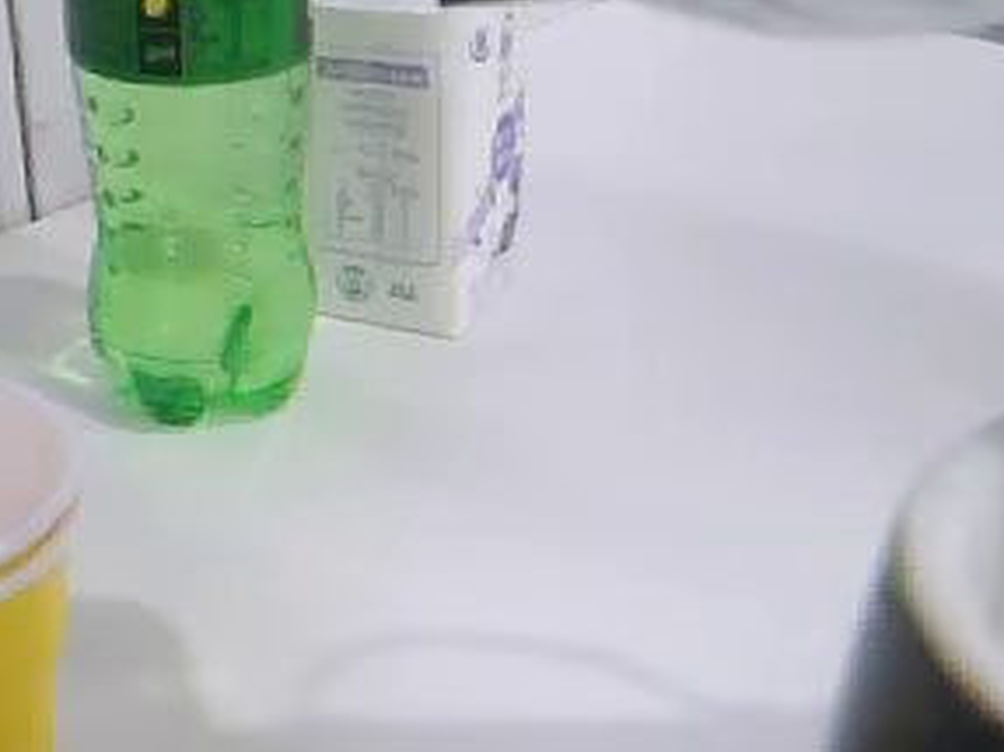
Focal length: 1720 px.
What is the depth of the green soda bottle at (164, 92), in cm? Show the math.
True span: about 5.4 cm
Edge pixels: (80, 93), (304, 91)
Apparent span = sqrt((304 - 80)^2 + (93 - 91)^2) = 224 px
Distance from the camera = focal length * true span / apparent span = 1720 * 5.4 / 224 = 41.5 cm
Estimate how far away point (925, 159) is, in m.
0.586
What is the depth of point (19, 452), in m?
0.291
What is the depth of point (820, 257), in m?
0.544
